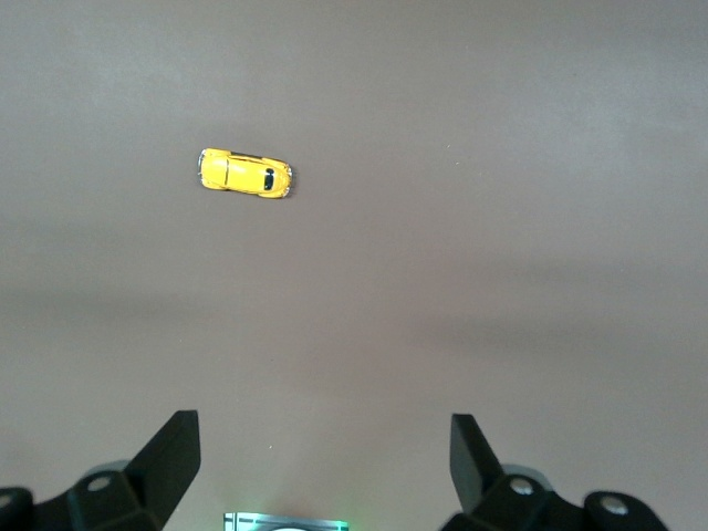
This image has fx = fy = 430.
Question: To get my fingers lined up with the car, which way and how far do I move sideways? [metres] Round it.
Answer: left by 0.14

Question: Question for the scene: gripper goes 0.14m ahead in its facing direction — is the car still beyond it? Yes or no?
Answer: Yes

Question: What vertical jog, in the gripper's own frame, puts the fingertips in line with the car? [metres] Round it.
Answer: up by 0.13

